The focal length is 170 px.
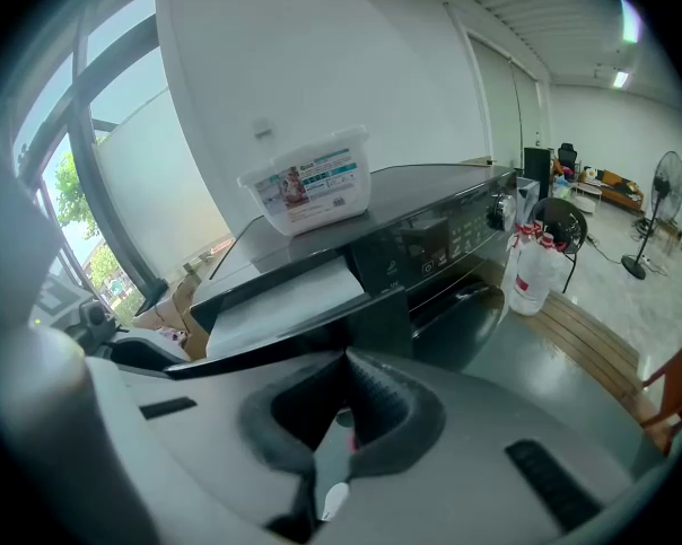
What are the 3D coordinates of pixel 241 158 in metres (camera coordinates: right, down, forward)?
(-0.496, -0.555, 0.671)

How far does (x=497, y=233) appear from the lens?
0.774ft

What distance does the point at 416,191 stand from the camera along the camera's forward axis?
225 mm

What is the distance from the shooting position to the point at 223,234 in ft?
3.341

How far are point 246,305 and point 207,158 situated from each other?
0.910m

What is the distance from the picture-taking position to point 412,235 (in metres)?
0.180

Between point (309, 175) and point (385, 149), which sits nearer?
point (309, 175)

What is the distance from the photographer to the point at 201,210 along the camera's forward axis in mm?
903

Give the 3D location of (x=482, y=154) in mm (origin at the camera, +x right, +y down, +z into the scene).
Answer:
(1374, -1145, 1136)

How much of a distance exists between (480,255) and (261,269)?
33.0 centimetres

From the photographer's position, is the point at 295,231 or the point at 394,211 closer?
the point at 394,211

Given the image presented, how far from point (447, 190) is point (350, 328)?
22.0cm

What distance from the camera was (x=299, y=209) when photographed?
0.198 metres

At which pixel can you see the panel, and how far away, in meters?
(325,335), 0.113 meters

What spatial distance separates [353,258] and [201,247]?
1.329 m

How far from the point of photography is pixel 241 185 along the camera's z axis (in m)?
0.177

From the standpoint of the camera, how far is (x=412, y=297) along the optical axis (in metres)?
0.221

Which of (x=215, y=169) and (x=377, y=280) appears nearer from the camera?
(x=377, y=280)
